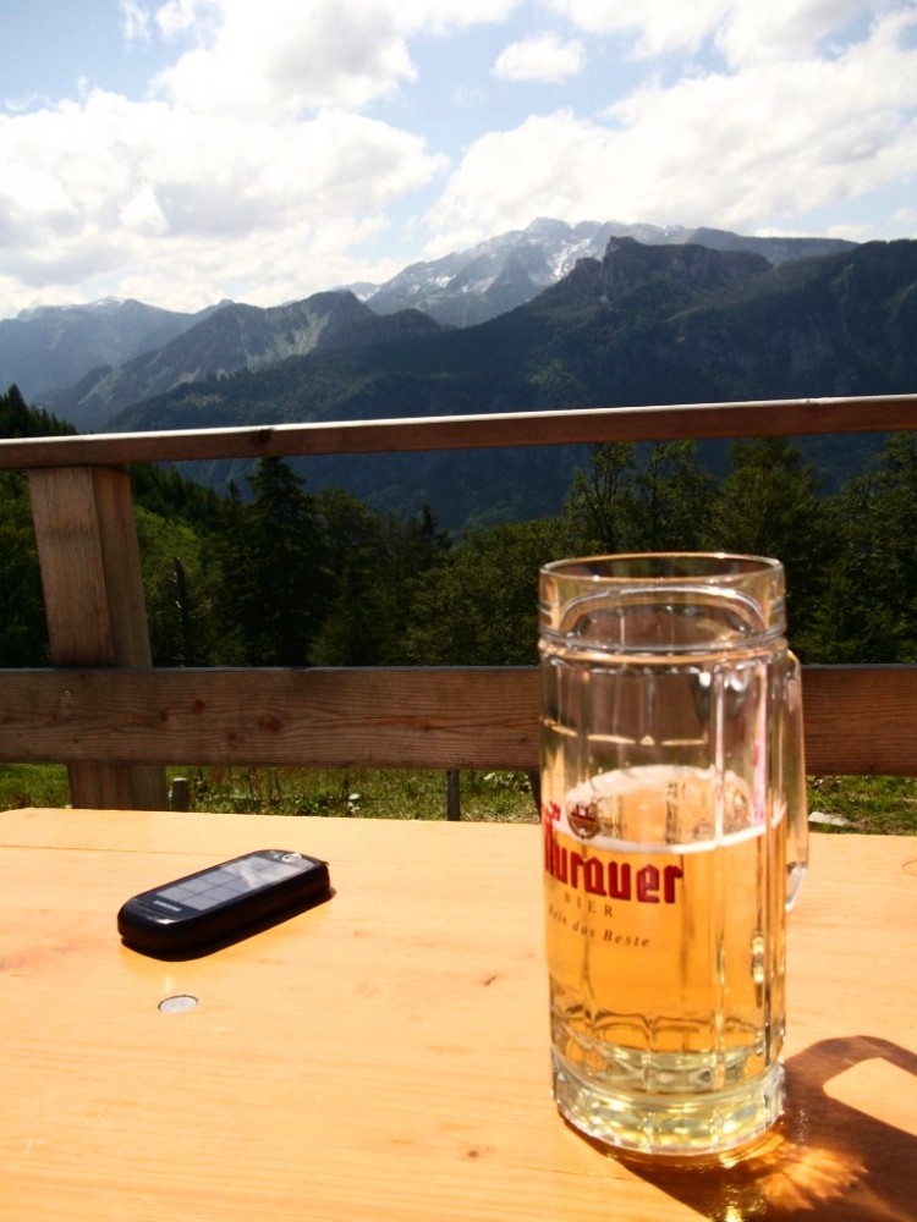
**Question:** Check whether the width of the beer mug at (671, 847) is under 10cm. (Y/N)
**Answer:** Y

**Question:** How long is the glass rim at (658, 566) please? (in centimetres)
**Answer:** Best guess, 8.4cm.

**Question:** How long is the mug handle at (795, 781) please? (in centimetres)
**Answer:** around 8.3cm

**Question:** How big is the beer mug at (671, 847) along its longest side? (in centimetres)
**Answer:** around 19.3cm

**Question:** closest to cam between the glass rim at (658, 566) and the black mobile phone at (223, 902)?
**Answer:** That would be the glass rim.

